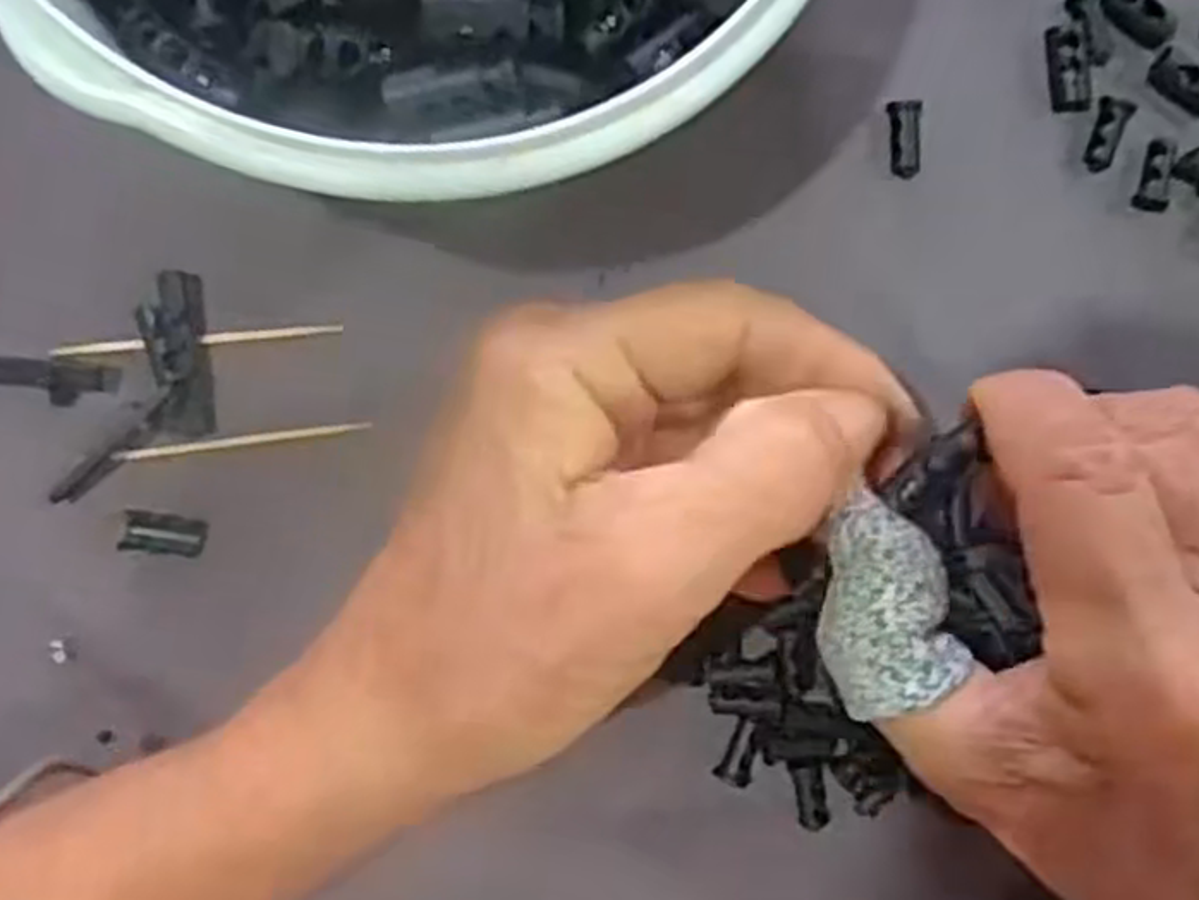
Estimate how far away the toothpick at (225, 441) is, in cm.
26.4
